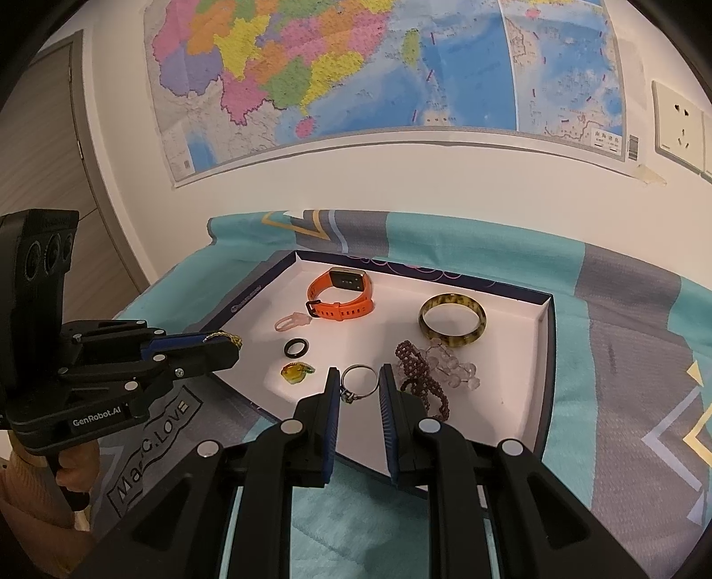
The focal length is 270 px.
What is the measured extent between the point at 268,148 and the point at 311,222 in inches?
5.96

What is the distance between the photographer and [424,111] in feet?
0.80

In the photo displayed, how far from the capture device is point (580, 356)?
175 mm

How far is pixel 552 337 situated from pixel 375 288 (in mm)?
182

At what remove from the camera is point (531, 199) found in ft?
0.80

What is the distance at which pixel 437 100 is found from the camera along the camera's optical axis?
0.23 m

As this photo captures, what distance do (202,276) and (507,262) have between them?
0.45 metres

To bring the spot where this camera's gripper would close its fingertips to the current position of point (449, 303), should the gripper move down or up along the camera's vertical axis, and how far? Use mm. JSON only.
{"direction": "up", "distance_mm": 41}

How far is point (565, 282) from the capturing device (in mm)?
256

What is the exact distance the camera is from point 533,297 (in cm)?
20.9

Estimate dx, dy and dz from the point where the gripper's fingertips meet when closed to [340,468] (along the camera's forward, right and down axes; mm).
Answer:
(27, -13, 69)

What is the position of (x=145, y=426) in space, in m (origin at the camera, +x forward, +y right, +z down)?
(0.188, -0.209, 0.116)

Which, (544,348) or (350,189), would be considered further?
(350,189)

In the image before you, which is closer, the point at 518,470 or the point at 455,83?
the point at 518,470

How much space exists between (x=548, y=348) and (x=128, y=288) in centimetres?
158.3

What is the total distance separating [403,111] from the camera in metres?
0.25

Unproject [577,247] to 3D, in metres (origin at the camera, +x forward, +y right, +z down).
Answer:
(0.231, 0.249, -0.068)

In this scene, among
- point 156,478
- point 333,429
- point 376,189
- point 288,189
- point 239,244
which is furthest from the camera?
point 239,244

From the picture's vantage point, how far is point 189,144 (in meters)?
0.45

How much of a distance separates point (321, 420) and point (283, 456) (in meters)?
0.02

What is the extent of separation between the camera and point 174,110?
39.5cm

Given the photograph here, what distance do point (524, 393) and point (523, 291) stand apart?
0.09 meters

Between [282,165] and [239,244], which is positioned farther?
[239,244]

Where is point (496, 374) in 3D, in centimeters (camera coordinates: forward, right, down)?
(18.7, 10.7, 5.1)

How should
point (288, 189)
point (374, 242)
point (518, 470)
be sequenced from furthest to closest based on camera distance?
point (288, 189), point (374, 242), point (518, 470)

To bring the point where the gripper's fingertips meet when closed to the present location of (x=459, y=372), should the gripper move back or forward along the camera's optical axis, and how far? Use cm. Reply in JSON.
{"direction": "forward", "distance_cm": 5.3}

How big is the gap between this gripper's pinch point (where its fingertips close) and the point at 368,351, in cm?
10.0
